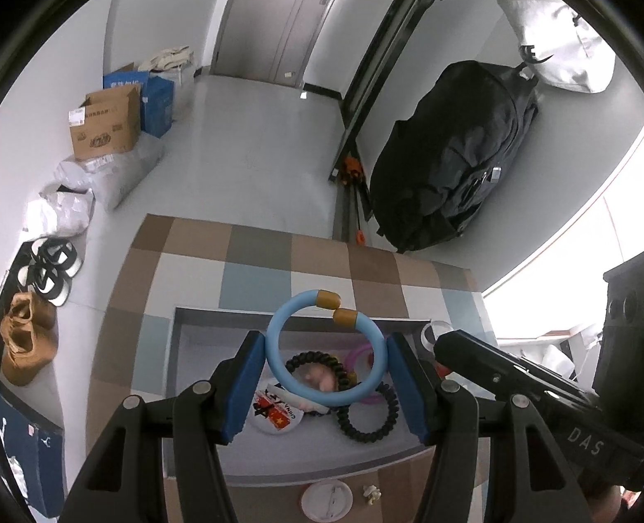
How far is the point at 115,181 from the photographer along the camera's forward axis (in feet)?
2.03

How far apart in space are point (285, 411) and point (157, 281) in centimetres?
15.2

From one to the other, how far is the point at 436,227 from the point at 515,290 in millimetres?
229

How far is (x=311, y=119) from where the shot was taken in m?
1.53

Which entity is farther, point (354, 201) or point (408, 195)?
point (354, 201)

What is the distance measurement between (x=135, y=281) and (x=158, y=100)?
1095 millimetres

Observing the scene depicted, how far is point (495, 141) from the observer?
0.30 metres

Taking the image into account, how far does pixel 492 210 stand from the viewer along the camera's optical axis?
1.368 feet

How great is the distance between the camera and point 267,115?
4.530 ft

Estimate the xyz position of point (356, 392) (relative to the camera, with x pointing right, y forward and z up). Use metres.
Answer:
(0.015, 0.098, -0.056)

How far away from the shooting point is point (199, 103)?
4.169 ft

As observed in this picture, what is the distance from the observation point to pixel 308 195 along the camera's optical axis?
101.6 cm

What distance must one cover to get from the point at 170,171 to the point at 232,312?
98.8 cm

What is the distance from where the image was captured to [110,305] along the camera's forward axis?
156 millimetres

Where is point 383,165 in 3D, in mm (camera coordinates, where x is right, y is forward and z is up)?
(142, 551, 224)

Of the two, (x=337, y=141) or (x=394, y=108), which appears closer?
(x=394, y=108)

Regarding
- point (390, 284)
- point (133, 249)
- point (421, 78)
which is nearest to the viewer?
point (133, 249)

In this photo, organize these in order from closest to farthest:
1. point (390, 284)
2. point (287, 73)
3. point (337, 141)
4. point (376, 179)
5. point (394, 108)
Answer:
1. point (390, 284)
2. point (376, 179)
3. point (394, 108)
4. point (337, 141)
5. point (287, 73)

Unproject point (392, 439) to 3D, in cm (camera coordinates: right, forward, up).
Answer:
(6.0, 17.0, -14.9)

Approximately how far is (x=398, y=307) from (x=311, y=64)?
7.623ft

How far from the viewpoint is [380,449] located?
0.534 ft

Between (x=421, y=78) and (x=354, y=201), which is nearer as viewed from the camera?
(x=421, y=78)

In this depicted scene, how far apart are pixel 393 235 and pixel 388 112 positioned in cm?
71.1
